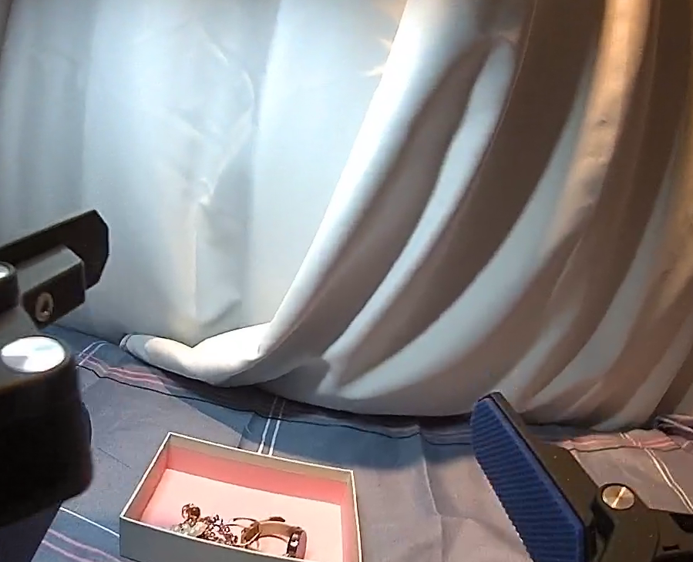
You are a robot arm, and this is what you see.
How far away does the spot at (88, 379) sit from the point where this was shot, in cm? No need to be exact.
59
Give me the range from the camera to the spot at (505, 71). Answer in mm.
429
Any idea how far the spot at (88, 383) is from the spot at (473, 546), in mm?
531
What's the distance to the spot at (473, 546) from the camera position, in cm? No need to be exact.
42
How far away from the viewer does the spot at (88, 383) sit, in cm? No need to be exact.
58
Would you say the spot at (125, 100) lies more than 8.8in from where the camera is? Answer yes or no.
yes
